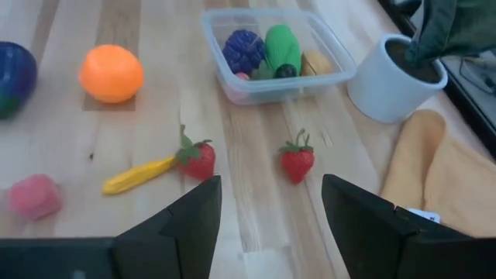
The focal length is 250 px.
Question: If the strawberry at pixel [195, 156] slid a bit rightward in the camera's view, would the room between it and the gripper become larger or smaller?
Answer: smaller

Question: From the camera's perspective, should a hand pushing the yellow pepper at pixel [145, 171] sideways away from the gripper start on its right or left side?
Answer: right

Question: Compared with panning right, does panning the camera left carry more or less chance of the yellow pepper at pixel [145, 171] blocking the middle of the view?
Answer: more

